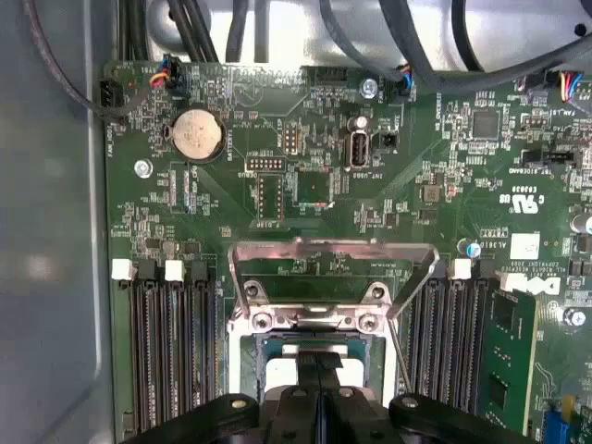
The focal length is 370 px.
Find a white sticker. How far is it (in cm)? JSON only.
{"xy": [524, 246], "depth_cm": 16.5}
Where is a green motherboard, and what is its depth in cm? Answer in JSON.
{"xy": [416, 139], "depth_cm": 15.9}
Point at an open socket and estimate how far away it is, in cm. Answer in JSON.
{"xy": [314, 320], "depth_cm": 15.2}
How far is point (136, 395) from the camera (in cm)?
16.6
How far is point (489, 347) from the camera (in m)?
0.16
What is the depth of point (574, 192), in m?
0.16
